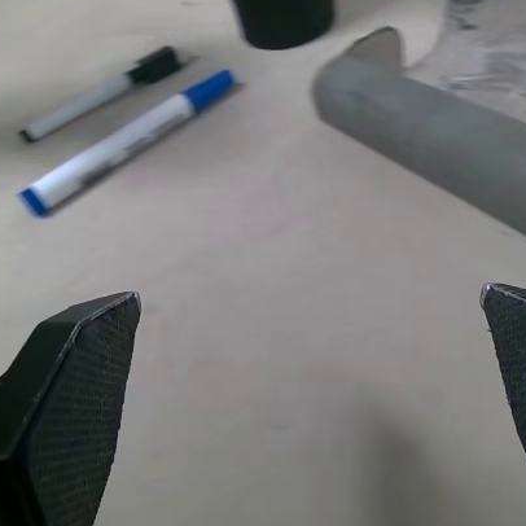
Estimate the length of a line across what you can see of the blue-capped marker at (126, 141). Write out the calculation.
Actual size: about 13.0 cm
Edges: (28, 206), (229, 73)
Size in pixels = sqrt((229 - 28)^2 + (206 - 73)^2) = 241 px
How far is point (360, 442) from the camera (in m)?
0.14
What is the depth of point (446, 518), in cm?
12.1
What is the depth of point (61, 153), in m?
0.29
